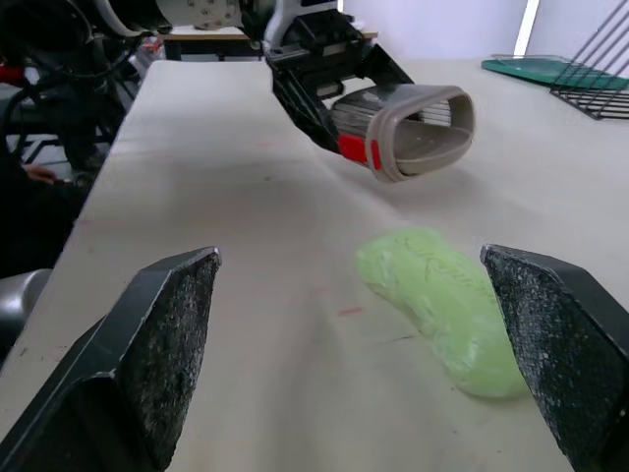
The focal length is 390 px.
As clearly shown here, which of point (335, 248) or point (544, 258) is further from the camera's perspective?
point (335, 248)

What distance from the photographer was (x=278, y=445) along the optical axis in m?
0.115

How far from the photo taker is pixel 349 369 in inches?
5.56

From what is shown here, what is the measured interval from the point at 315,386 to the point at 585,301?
0.301 feet

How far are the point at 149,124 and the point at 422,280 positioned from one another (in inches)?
13.93

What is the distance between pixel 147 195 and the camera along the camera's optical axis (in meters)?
0.258

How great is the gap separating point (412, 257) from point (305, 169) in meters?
0.165

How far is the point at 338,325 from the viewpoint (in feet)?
0.527

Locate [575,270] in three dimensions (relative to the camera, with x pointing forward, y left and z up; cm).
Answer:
(7.5, -5.1, -0.7)

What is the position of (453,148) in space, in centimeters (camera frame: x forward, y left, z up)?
(23.4, -8.4, 5.4)

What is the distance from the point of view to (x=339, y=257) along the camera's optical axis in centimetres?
20.5

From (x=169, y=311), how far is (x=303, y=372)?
79 mm

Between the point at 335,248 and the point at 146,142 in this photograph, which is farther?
the point at 146,142

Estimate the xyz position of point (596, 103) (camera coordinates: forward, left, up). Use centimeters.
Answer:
(49.3, -36.4, 17.3)

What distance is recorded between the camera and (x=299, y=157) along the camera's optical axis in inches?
13.01

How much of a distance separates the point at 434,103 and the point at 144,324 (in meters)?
0.207

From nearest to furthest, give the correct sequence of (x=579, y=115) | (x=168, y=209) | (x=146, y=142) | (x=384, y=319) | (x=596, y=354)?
(x=596, y=354) → (x=384, y=319) → (x=168, y=209) → (x=146, y=142) → (x=579, y=115)

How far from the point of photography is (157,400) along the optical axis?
0.066m

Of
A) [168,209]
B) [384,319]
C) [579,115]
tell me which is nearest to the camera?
[384,319]

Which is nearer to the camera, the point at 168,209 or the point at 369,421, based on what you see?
the point at 369,421

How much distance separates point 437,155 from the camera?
0.229 metres

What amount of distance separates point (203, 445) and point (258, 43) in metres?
0.278

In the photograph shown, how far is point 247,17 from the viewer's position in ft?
0.945
